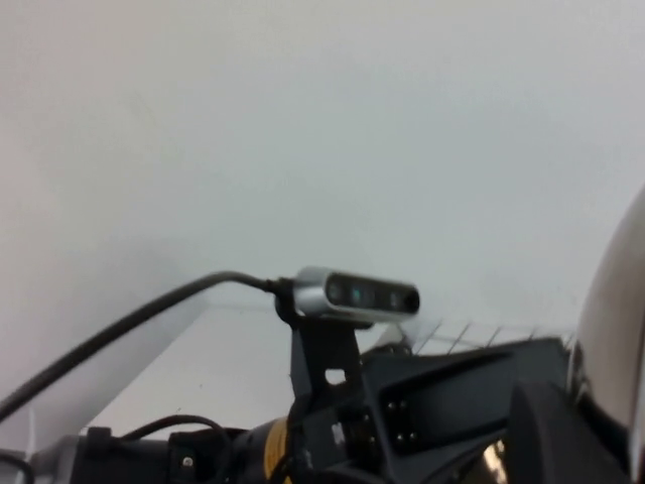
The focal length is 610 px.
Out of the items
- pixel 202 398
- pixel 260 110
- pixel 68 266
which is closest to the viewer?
pixel 260 110

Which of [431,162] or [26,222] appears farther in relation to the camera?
[26,222]

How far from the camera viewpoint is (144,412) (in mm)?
1087

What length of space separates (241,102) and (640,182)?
0.469m

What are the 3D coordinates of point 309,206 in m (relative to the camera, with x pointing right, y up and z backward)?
(-0.014, 0.068, -0.836)

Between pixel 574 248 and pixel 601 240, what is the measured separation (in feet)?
0.100

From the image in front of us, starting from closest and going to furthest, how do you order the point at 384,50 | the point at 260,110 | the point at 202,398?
the point at 384,50
the point at 260,110
the point at 202,398

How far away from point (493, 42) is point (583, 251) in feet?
0.727

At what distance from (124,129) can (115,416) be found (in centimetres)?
53.0

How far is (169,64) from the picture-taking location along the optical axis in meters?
0.805

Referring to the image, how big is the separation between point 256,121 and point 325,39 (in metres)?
0.189

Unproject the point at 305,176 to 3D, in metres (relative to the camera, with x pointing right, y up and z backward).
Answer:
(-0.019, 0.103, -0.799)

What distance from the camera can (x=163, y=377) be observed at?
3.775ft

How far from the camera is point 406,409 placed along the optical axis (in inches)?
7.98

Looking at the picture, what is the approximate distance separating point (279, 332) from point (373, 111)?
1.630 ft

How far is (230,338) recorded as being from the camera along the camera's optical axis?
1124 millimetres

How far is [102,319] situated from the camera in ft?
4.277

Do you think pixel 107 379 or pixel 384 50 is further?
pixel 107 379

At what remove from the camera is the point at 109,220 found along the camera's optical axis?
46.55 inches

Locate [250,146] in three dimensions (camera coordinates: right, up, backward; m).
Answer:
(-0.094, 0.147, -0.824)

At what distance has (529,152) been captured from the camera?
0.557 m

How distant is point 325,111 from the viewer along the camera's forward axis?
27.28 inches

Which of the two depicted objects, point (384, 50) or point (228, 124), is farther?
point (228, 124)
